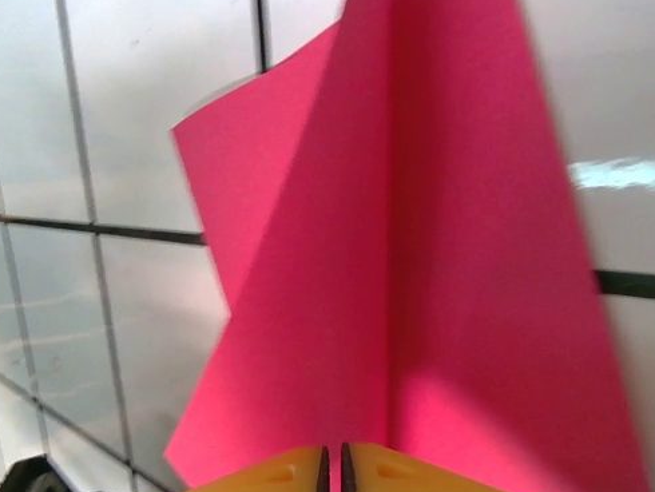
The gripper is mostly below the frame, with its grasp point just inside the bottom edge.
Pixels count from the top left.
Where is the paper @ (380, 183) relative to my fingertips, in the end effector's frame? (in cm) 0.9 centimeters to the right, 4.2 centimeters up, 3.5 centimeters forward.
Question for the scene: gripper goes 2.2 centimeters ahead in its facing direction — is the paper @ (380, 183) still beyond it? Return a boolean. True
